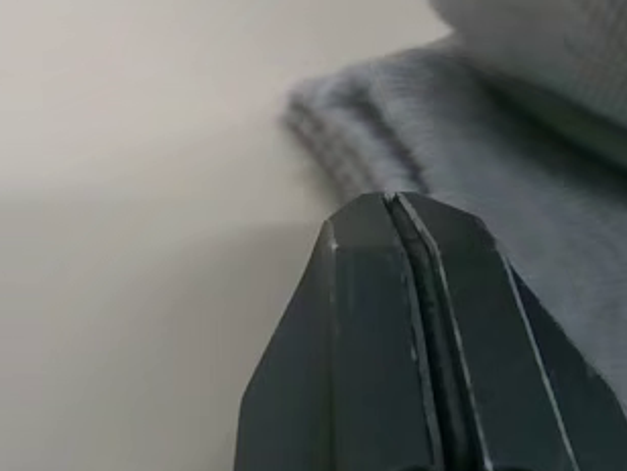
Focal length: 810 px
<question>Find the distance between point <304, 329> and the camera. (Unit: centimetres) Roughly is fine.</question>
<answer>7cm</answer>
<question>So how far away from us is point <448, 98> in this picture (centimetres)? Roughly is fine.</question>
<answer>12cm</answer>
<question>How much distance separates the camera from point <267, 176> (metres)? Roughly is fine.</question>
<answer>0.12m</answer>
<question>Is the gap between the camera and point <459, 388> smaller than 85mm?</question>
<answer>yes</answer>
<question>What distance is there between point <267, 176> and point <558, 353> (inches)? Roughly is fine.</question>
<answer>2in</answer>
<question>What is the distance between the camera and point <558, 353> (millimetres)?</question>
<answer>68mm</answer>
